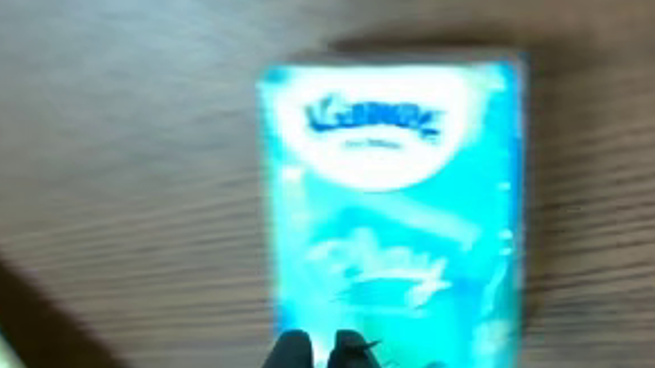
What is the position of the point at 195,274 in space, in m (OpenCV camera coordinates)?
(-0.038, 0.026, 0.217)

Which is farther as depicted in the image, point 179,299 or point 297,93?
point 179,299

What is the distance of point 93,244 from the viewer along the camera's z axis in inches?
9.08

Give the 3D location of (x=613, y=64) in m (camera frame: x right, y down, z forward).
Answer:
(0.060, -0.025, 0.152)

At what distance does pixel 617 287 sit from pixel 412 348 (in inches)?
2.13

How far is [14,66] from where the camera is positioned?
0.728 feet

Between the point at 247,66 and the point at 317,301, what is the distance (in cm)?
6.9

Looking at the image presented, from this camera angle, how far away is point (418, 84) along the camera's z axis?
0.13 meters

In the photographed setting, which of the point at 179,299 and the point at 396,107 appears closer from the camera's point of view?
the point at 396,107

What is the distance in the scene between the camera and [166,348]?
231 millimetres

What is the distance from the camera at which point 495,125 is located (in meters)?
0.13

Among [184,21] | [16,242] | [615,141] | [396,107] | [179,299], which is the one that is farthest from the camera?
[16,242]

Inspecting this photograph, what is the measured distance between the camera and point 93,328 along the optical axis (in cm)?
24.2

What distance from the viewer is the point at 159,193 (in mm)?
214

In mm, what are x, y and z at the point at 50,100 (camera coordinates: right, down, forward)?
(-84, -26, 220)

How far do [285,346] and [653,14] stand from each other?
0.10 metres

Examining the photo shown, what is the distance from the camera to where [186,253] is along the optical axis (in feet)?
0.71

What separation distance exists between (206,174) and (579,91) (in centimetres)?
10.1

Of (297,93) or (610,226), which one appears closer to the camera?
(297,93)

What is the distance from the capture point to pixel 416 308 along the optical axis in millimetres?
141

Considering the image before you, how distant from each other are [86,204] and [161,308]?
0.04 m

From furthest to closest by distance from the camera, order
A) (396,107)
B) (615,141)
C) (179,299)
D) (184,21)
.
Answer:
1. (179,299)
2. (184,21)
3. (615,141)
4. (396,107)

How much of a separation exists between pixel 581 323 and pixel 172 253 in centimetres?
11.4
